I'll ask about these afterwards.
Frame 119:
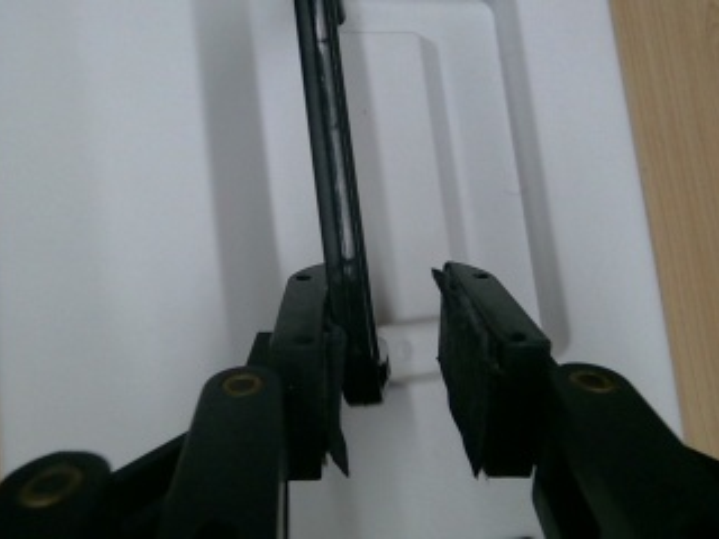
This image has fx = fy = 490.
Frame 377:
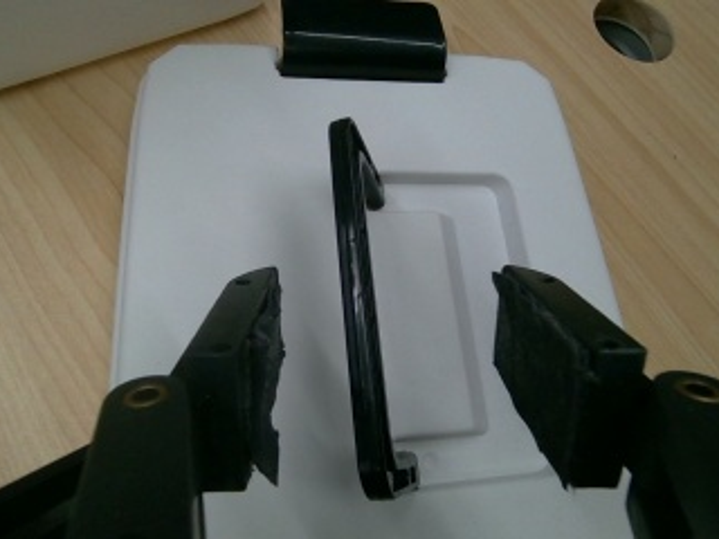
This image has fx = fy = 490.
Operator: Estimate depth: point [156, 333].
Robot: about 15 cm
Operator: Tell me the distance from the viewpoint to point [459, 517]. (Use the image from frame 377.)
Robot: about 15 cm
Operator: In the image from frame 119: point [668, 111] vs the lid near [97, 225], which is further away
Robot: point [668, 111]
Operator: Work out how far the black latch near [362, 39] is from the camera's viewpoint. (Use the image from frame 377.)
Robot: about 19 cm
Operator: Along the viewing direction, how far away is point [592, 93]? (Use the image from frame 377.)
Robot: about 25 cm
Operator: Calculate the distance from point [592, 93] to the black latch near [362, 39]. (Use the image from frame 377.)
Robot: about 13 cm
